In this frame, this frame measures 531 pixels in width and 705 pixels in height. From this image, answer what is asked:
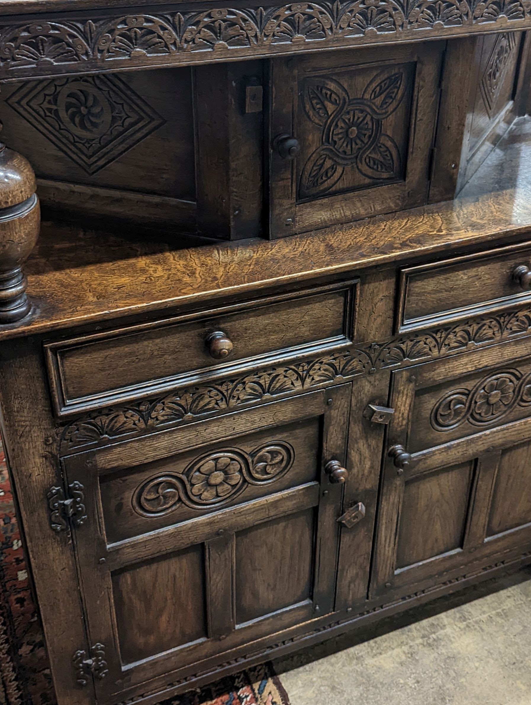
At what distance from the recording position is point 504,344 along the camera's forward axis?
6.21 feet

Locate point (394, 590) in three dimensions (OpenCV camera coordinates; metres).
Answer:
(0.35, 0.63, 2.20)

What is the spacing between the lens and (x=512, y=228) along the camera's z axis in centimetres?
169

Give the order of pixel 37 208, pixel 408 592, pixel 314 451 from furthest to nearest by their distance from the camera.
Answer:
pixel 408 592 > pixel 314 451 > pixel 37 208

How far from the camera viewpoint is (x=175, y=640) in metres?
1.98

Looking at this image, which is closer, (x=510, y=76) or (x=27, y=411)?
(x=27, y=411)

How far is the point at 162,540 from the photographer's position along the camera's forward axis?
5.87ft

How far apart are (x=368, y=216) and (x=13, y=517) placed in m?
1.65

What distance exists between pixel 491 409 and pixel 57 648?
1140 millimetres

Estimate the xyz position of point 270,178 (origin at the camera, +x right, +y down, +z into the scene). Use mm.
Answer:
(10, -343, 1560)

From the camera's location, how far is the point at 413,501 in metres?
2.07

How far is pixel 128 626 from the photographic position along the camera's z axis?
6.21 ft

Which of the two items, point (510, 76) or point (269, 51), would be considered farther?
point (510, 76)

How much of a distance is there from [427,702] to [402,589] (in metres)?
0.29

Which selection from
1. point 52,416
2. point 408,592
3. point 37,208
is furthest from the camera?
point 408,592

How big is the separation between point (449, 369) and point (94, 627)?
98 centimetres

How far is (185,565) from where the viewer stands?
1875 millimetres

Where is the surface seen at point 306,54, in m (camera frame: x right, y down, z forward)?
(0.08, -0.56, 1.46)

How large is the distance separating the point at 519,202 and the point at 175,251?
0.79 meters

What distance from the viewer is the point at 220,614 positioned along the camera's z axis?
6.50 ft

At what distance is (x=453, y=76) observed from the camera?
1599 millimetres

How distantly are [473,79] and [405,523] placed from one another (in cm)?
111

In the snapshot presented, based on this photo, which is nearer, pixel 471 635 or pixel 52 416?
pixel 52 416
